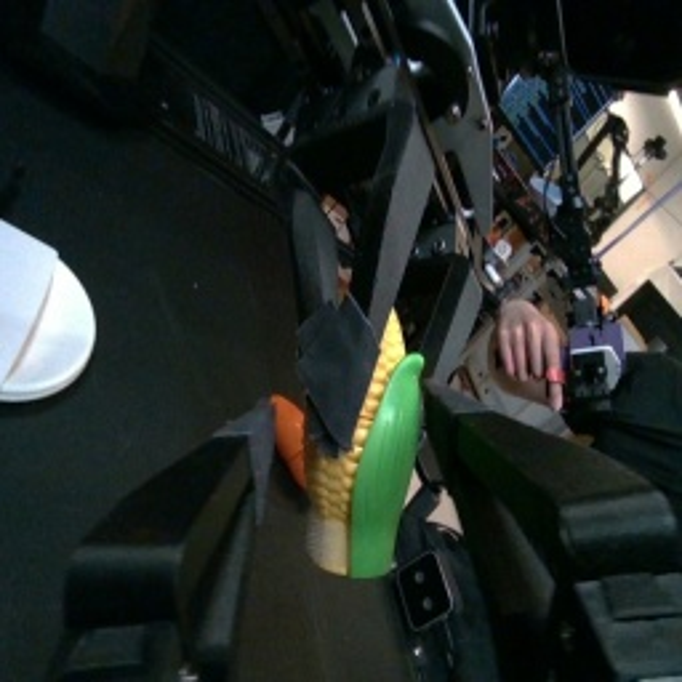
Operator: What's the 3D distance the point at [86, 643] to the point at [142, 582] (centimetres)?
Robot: 1.2 centimetres
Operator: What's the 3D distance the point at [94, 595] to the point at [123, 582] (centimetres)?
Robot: 0.5 centimetres
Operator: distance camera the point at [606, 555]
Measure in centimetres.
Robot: 7.2 centimetres
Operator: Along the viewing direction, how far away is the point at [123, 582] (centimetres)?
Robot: 6.9 centimetres
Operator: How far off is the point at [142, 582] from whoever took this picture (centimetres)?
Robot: 6.9 centimetres
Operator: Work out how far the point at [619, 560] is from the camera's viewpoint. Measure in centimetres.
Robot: 7.2 centimetres
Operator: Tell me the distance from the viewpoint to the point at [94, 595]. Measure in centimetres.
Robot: 6.9 centimetres
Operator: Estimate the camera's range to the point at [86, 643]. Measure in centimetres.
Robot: 6.8 centimetres
